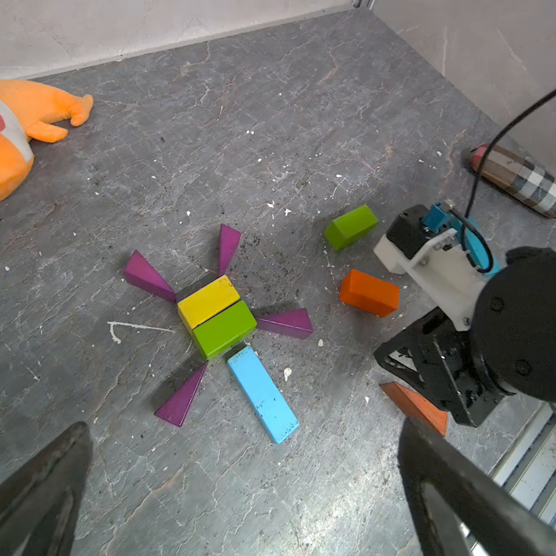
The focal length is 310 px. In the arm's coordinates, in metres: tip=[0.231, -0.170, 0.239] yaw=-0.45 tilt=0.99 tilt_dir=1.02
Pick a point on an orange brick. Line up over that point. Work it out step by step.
Orange brick: at (369, 293)
Spot straight below the gripper: (208, 449)
Gap right in the picture ≈ 0.172 m
Gap up in the picture ≈ 0.147 m
Picture right, in the arm's axes = (cos(yaw), sin(yaw)) = (cos(-0.45), sin(-0.45)) = (0.900, -0.435)
Picture up, in the arm's axes = (-sin(yaw), cos(yaw)) = (0.435, 0.900)
Move = gap right × picture right + gap up × picture up = 0.172 × (0.900, -0.435) + 0.147 × (0.435, 0.900) = (0.219, 0.057) m
Goal = tip + move = (0.231, -0.170) + (0.219, 0.057) = (0.450, -0.113) m
Distance to move = √(0.219² + 0.057²) = 0.226 m
Lined up to begin with (within 0.02 m)? 0.226 ≥ 0.02, so no
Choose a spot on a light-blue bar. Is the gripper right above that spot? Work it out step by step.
Light-blue bar: at (261, 392)
Spot straight below the gripper: (208, 449)
Gap right in the picture ≈ 0.048 m
Gap up in the picture ≈ 0.045 m
Picture right, in the arm's axes = (cos(yaw), sin(yaw)) = (cos(-0.45), sin(-0.45)) = (0.900, -0.435)
Picture up, in the arm's axes = (-sin(yaw), cos(yaw)) = (0.435, 0.900)
Move = gap right × picture right + gap up × picture up = 0.048 × (0.900, -0.435) + 0.045 × (0.435, 0.900) = (0.063, 0.020) m
Goal = tip + move = (0.231, -0.170) + (0.063, 0.020) = (0.294, -0.150) m
Distance to move = √(0.063² + 0.020²) = 0.066 m
Lined up (within 0.02 m)? 0.066 ≥ 0.02, so no
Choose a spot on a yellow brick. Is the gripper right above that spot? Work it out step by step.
Yellow brick: at (207, 300)
Spot straight below the gripper: (208, 449)
Gap right in the picture ≈ -0.010 m
Gap up in the picture ≈ 0.125 m
Picture right, in the arm's axes = (cos(yaw), sin(yaw)) = (cos(-0.45), sin(-0.45)) = (0.900, -0.435)
Picture up, in the arm's axes = (-sin(yaw), cos(yaw)) = (0.435, 0.900)
Move = gap right × picture right + gap up × picture up = -0.010 × (0.900, -0.435) + 0.125 × (0.435, 0.900) = (0.045, 0.117) m
Goal = tip + move = (0.231, -0.170) + (0.045, 0.117) = (0.276, -0.053) m
Distance to move = √(0.045² + 0.117²) = 0.125 m
Lined up (within 0.02 m)? 0.125 ≥ 0.02, so no
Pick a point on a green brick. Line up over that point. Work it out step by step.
Green brick: at (224, 330)
Spot straight below the gripper: (208, 449)
Gap right in the picture ≈ 0.009 m
Gap up in the picture ≈ 0.096 m
Picture right, in the arm's axes = (cos(yaw), sin(yaw)) = (cos(-0.45), sin(-0.45)) = (0.900, -0.435)
Picture up, in the arm's axes = (-sin(yaw), cos(yaw)) = (0.435, 0.900)
Move = gap right × picture right + gap up × picture up = 0.009 × (0.900, -0.435) + 0.096 × (0.435, 0.900) = (0.050, 0.082) m
Goal = tip + move = (0.231, -0.170) + (0.050, 0.082) = (0.281, -0.088) m
Distance to move = √(0.050² + 0.082²) = 0.096 m
Lined up to begin with (within 0.02 m)? 0.096 ≥ 0.02, so no
